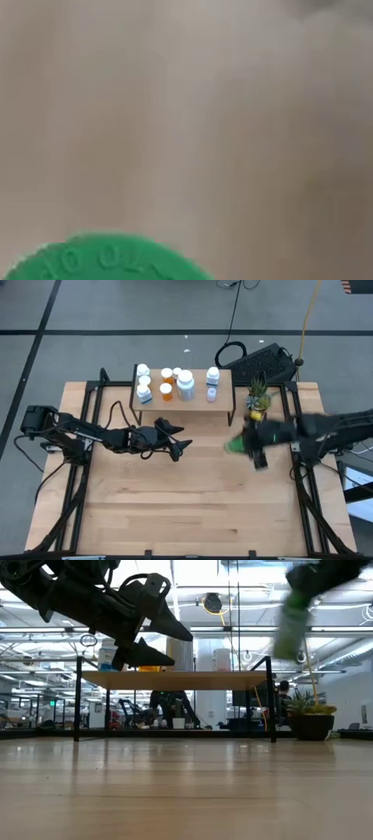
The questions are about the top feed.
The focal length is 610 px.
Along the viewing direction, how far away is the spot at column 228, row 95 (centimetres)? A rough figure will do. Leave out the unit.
41

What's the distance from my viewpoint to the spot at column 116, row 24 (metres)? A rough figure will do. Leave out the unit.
0.40

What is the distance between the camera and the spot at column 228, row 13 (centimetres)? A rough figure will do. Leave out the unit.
45

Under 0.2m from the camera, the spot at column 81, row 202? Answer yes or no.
no

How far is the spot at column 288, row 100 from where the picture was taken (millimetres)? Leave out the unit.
435

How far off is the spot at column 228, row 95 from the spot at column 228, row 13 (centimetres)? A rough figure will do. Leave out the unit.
7

